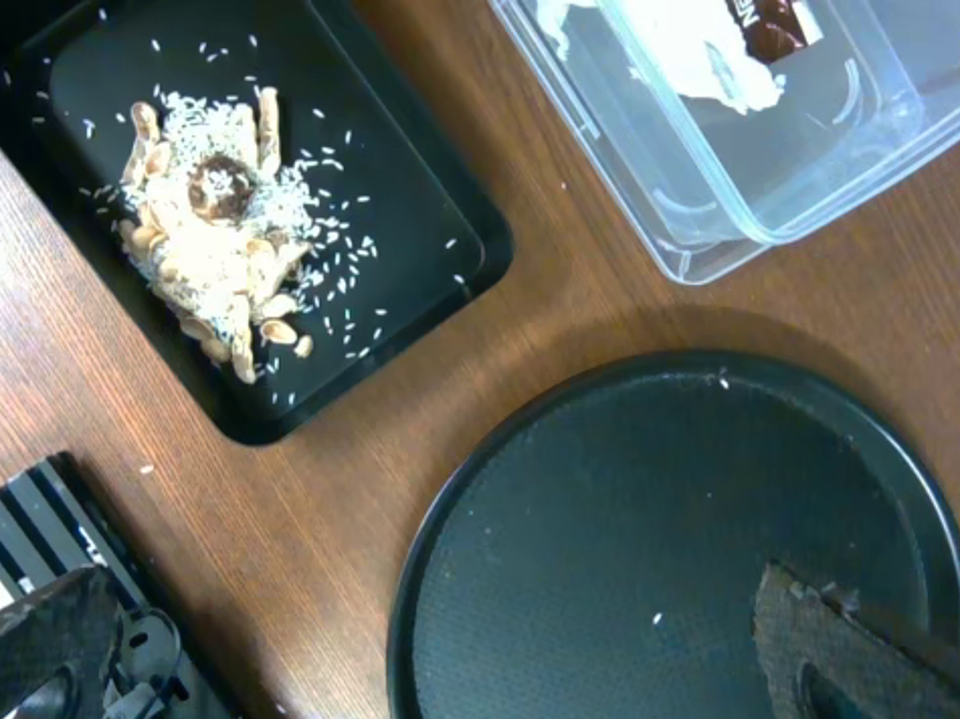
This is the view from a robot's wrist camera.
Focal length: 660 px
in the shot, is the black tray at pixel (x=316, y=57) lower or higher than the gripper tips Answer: The black tray at pixel (x=316, y=57) is higher in the shot.
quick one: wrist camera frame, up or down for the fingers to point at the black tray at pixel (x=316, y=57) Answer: Should be up.
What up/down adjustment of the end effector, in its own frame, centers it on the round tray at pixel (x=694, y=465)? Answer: Move 16.1 centimeters down.
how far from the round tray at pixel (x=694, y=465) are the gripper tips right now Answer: 34.7 centimeters away.
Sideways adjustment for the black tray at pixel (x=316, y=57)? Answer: It's 7.3 centimeters to the left.
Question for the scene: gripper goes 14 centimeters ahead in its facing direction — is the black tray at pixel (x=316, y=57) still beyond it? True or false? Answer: true
